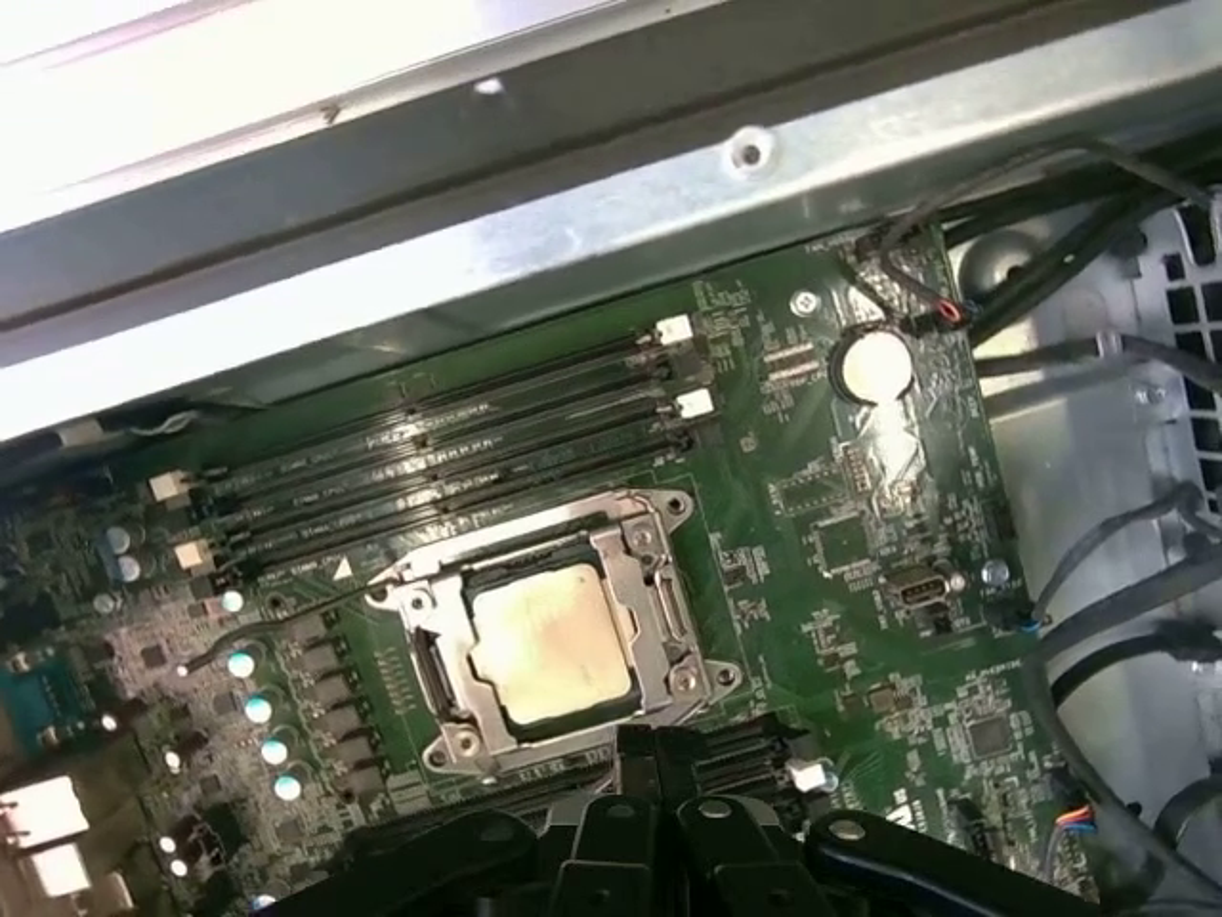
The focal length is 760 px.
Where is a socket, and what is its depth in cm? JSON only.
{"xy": [554, 652], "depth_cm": 22.8}
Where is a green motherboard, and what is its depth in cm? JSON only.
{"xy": [860, 516], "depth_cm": 23.1}
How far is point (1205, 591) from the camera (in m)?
0.244
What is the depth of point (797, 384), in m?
0.226
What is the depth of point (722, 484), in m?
0.230
